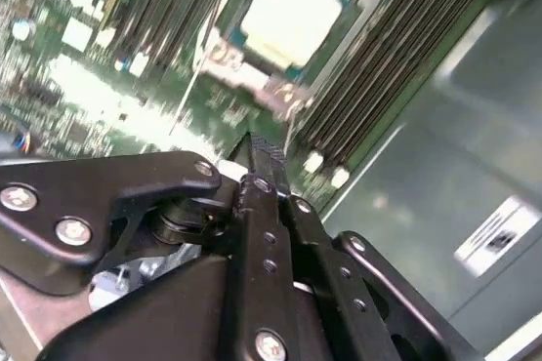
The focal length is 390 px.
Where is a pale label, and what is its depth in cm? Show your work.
Location: (496, 232)
Edge pixels: (465, 267), (528, 204)
Apparent span = √((528 - 465)² + (267 - 204)²) = 89 px
Actual span ≈ 3.3 cm
Distance = focal length × actual span / apparent span = 390 × 3.3 / 89 = 14.5 cm
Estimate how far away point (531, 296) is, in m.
0.122
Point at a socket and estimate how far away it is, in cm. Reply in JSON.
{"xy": [234, 53], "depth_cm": 21.8}
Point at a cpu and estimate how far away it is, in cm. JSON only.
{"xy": [295, 12], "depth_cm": 20.7}
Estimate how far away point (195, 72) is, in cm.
22.6
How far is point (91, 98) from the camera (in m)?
0.231
